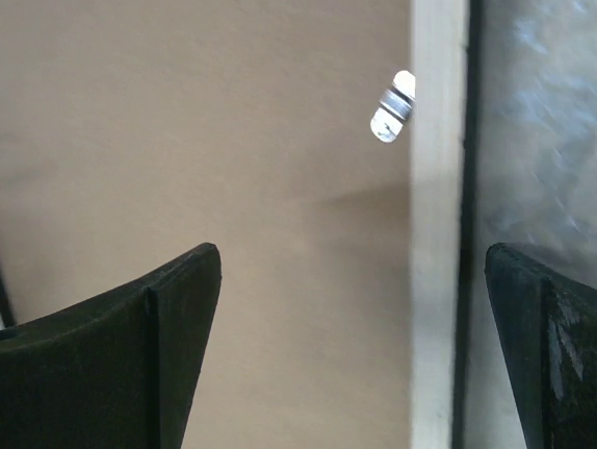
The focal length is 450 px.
### What would you say the width of the small metal clip seen at (393,115) is? Round it. Write numbers in words.
one centimetre

### Give the depth of the small metal clip seen at (393,115) relative to the camera. Round it. Write numbers in words.
fifteen centimetres

